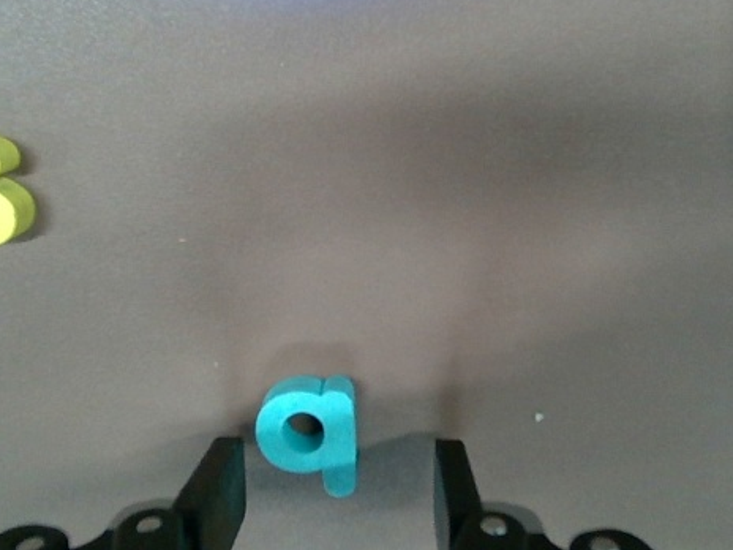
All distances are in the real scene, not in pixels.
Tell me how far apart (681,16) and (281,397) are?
12.3 cm

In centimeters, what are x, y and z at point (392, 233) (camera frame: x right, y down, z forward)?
(0.6, -1.0, 14.2)

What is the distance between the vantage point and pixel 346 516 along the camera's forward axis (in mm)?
172

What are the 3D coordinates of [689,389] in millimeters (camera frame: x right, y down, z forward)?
(84, 30, 157)

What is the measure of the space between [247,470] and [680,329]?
0.386ft

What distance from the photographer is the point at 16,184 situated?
0.136 m

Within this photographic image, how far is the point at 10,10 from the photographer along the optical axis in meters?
0.124

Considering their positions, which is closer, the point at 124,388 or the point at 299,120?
the point at 299,120

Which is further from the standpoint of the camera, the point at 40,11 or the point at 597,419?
the point at 597,419

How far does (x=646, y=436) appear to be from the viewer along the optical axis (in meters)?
0.162

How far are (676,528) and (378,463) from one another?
8.8 cm

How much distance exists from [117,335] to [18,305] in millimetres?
24

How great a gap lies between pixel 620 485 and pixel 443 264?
83mm

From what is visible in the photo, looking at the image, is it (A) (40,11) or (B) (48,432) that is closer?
(A) (40,11)

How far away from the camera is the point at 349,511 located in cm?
17.1

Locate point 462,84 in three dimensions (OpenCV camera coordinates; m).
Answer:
(0.021, -0.041, 0.129)

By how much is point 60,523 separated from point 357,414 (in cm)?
8.9

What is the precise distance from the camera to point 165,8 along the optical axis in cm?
12.4

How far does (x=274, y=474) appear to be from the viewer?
0.547 ft

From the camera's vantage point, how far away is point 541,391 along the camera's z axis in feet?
0.515

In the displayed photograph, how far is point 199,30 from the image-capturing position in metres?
0.126
